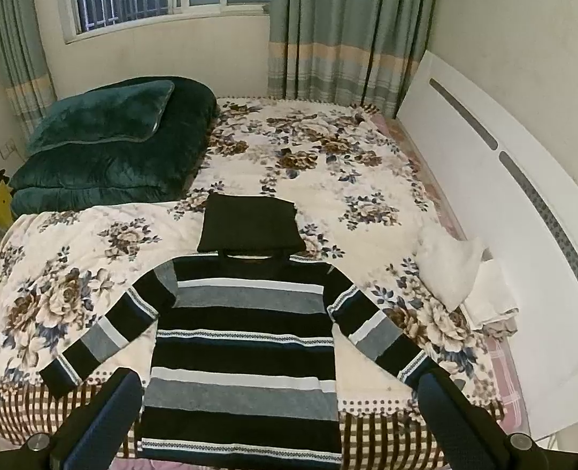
which is deeper the spot at pixel (x=334, y=6) or the spot at pixel (x=162, y=398)
The spot at pixel (x=334, y=6).

In three-dimensional space, how far apart are the spot at pixel (x=90, y=197) and the spot at pixel (x=247, y=115)? I need it in cm. Don't use digits.
Eighty-one centimetres.

Kindly provide the distance between the spot at pixel (x=162, y=398) and the spot at pixel (x=419, y=25). I need it in cm. Don't use digits.
One hundred ninety-seven centimetres.

Camera distance of the spot at pixel (x=203, y=156)? I need it in cm. Don't use digits.
One hundred twenty-five centimetres.

Give an estimate of the distance between the spot at pixel (x=334, y=6) and the spot at pixel (x=284, y=179). I need it in cm. Don't use digits.
One hundred four centimetres.

Say which is more distant from the camera: the spot at pixel (x=284, y=179) or the spot at pixel (x=419, y=25).
The spot at pixel (x=419, y=25).

what depth is the spot at pixel (x=90, y=197) at
I need it in cm. Don't use digits.
One hundred five centimetres.

Estimate depth: the spot at pixel (x=247, y=115). I need it in cm. Don't use digits.
One hundred forty-nine centimetres.

